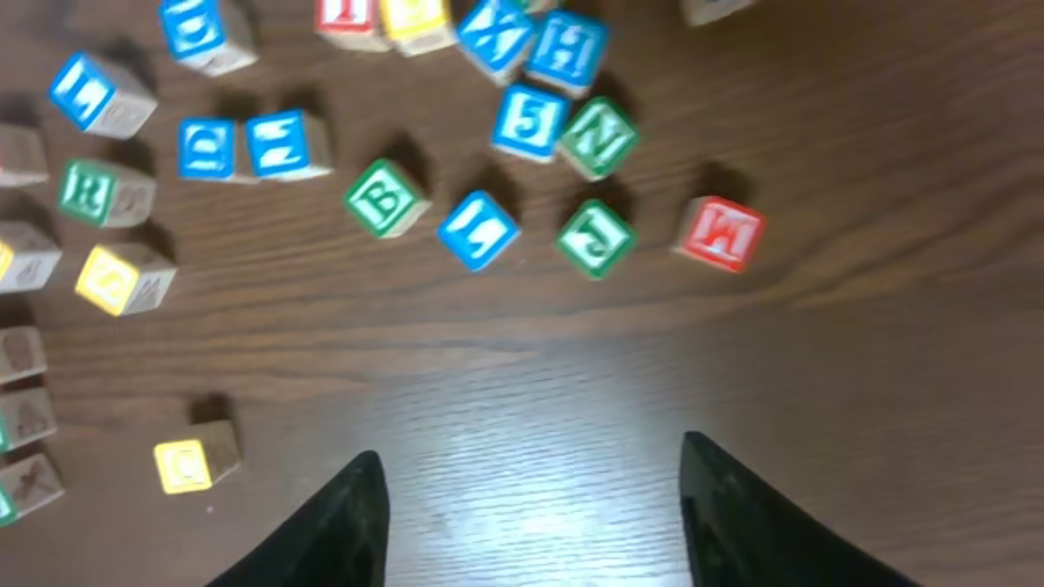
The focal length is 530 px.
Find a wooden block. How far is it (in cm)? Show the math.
Location: (124, 282)
Endpoints: (108, 313), (142, 245)
Size in the image = √((142 − 108)² + (313 − 245)²) = 76 px
Real size ≈ 4.2 cm
Depth = focal length × real size / size in the image = 530 × 4.2 / 76 = 29.3 cm
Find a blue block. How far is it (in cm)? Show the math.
Location: (480, 230)
Endpoints: (455, 254), (500, 209)
Size in the image = √((500 − 455)² + (254 − 209)²) = 64 px
Real size ≈ 3.3 cm
Depth = focal length × real size / size in the image = 530 × 3.3 / 64 = 27.3 cm
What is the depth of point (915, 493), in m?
0.295
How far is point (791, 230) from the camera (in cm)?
28.4
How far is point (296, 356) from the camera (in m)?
0.322
